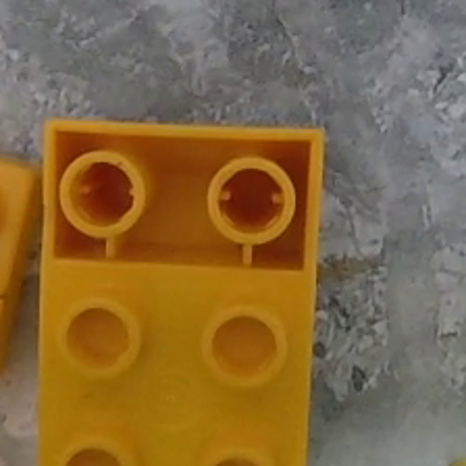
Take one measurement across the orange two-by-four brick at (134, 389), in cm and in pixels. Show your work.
True size: about 3.1 cm
Edges: (39, 386), (308, 396)
Size in pixels = sqrt((308 - 39)^2 + (396 - 386)^2) = 269 px
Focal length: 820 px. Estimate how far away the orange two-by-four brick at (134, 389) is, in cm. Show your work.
Distance from the camera = focal length * true size / size in pixels = 820 * 3.1 / 269 = 9.4 cm
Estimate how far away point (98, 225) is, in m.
0.093
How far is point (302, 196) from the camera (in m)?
0.093
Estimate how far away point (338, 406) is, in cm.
11.2
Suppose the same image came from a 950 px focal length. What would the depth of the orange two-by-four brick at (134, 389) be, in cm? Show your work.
Distance from the camera = focal length * true size / size in pixels = 950 * 3.1 / 269 = 10.9 cm
